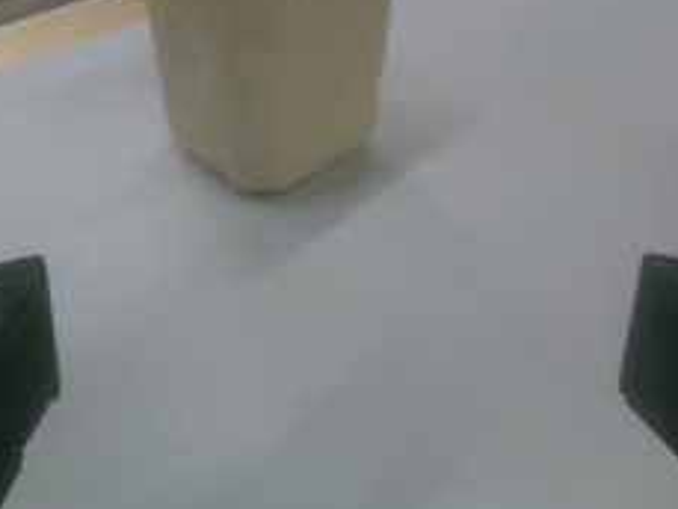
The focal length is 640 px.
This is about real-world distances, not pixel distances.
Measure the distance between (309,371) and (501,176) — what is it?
0.140 metres

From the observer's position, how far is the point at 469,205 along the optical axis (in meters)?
0.288

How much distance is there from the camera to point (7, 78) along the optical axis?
34.4 centimetres

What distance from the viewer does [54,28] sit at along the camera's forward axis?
0.434 meters

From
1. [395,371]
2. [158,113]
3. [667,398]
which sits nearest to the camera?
[667,398]

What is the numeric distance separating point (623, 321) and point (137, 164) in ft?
0.707

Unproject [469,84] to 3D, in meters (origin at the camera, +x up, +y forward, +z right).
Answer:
(0.093, 0.358, 0.070)

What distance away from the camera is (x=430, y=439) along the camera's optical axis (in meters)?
0.208

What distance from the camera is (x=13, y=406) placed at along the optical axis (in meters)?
0.076

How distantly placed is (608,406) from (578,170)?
128mm

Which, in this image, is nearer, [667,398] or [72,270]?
[667,398]

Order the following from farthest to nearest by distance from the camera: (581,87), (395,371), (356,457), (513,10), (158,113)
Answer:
(513,10) > (581,87) > (158,113) > (395,371) > (356,457)

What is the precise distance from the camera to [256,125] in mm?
250

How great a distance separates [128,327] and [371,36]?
0.149m

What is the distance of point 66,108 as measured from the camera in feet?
1.069

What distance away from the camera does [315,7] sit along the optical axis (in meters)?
0.229

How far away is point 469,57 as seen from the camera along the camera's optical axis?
37.9 centimetres

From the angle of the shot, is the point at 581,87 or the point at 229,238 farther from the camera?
the point at 581,87

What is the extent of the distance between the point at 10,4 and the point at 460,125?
1622mm

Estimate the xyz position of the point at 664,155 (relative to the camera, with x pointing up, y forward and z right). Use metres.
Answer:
(0.048, 0.322, 0.154)

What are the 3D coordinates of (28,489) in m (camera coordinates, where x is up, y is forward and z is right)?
(-0.071, 0.185, -0.093)

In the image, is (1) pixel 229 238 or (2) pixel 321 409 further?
(1) pixel 229 238

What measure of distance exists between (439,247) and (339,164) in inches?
2.63
